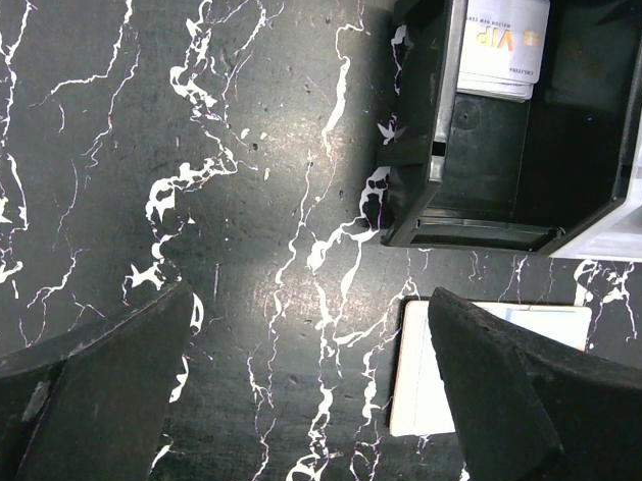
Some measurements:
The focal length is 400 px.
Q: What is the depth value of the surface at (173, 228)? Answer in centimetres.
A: About 25.1 centimetres
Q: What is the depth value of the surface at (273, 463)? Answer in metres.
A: About 0.287 metres
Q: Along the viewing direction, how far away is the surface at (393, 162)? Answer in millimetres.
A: About 240 millimetres
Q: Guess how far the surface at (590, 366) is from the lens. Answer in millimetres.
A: About 77 millimetres
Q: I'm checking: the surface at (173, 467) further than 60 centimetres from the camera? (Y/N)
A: N
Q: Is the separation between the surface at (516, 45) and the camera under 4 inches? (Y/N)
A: N
